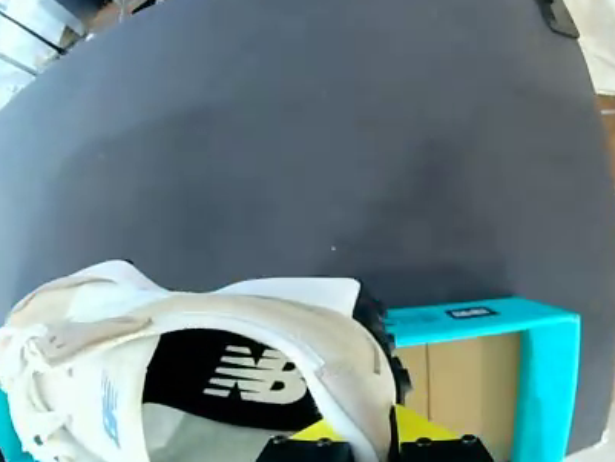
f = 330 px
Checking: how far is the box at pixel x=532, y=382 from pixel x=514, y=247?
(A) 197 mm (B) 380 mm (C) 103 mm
(A)

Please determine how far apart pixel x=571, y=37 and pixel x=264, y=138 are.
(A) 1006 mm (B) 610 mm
(B)

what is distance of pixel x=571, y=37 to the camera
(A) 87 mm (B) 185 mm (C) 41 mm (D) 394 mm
(D)

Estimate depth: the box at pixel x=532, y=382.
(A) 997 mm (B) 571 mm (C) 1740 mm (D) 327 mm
(D)

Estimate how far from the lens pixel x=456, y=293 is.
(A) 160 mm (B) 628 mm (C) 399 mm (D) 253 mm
(C)

